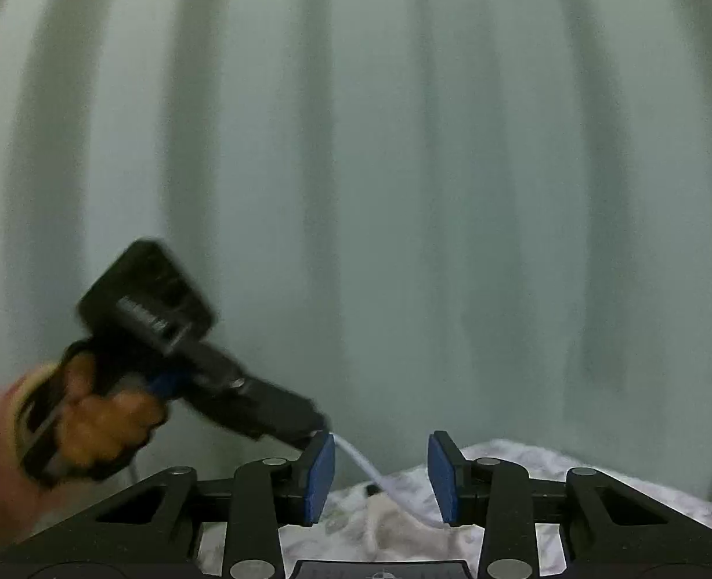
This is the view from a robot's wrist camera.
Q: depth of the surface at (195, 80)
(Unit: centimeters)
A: 55.1 centimeters
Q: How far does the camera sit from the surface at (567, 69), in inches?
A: 20.6 inches
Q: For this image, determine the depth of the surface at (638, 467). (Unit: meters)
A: 0.471 meters
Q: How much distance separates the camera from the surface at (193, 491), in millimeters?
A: 84 millimeters
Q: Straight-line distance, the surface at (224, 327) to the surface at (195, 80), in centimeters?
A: 36.2 centimeters
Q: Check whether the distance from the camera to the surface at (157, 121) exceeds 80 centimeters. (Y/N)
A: N
